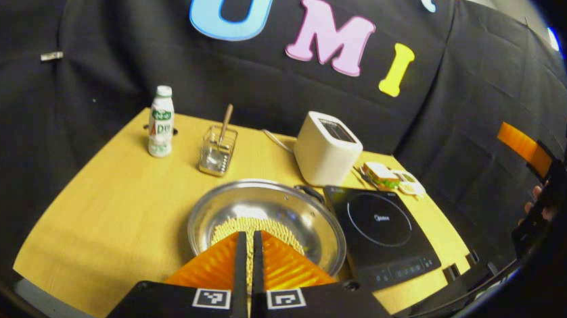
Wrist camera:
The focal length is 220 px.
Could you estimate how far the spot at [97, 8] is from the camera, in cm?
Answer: Somewhere near 37 cm.
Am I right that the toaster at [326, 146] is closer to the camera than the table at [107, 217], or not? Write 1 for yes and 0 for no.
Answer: 0
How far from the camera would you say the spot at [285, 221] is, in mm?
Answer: Depth: 425 mm.
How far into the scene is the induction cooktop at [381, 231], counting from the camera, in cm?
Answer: Maybe 44 cm.
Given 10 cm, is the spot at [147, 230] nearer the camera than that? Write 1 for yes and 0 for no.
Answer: 0
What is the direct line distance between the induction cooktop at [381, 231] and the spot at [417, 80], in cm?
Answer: Around 97 cm.
